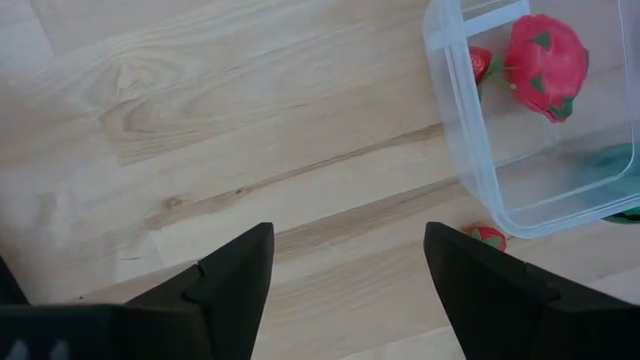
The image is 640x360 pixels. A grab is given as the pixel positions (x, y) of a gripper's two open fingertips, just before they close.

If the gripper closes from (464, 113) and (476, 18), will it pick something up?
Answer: No

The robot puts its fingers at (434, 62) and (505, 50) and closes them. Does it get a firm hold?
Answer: Yes

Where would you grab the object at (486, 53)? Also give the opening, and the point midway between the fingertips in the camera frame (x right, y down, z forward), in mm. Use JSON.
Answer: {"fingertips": [[439, 78], [499, 73]], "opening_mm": 46, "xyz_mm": [111, -81, 242]}

